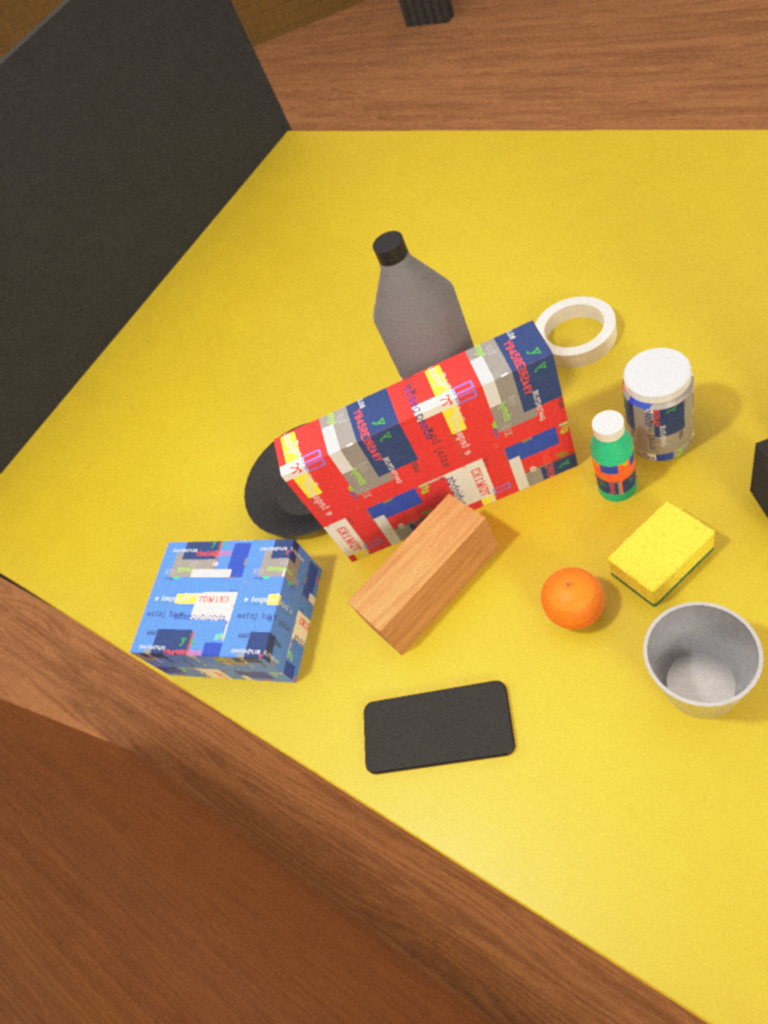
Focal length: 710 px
### I'd like the distance from the camera to the cup at pixel (x=703, y=657). (in cm) No need to be exact. Format: JSON
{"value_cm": 67}

### I'd like the distance from the camera to the surface at (x=374, y=624). (in cm) No need to be exact. Format: JSON
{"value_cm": 73}

### I'd like the distance from the camera to the surface at (x=559, y=220). (in cm) No need to be exact. Format: JSON
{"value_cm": 107}

### I'd like the distance from the camera to the block at pixel (x=425, y=573). (in cm) No need to be exact. Format: JSON
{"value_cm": 75}

### I'd like the distance from the camera to the box at pixel (x=230, y=610). (in cm) No need to be exact. Format: JSON
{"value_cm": 80}

